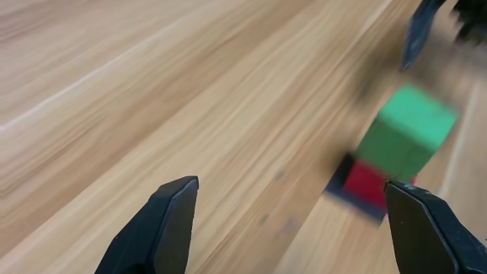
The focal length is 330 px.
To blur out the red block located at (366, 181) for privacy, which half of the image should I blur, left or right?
right
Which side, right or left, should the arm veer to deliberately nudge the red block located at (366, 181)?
right
